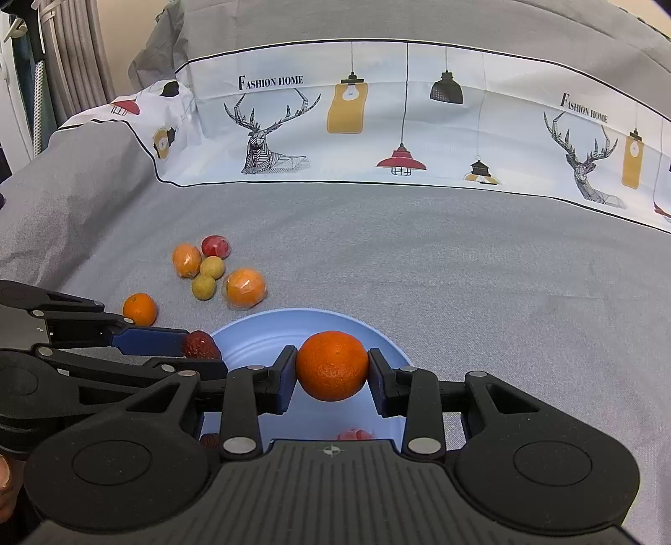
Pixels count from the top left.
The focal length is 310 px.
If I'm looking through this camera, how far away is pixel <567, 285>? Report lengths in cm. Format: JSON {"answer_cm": 28.9}
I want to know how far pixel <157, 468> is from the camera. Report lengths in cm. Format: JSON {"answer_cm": 4.4}
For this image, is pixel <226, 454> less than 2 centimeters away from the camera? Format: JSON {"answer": false}
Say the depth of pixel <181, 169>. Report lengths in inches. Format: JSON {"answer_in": 20.8}
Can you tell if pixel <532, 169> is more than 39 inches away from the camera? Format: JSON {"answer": false}
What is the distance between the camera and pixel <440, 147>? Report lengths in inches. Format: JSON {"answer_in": 19.0}
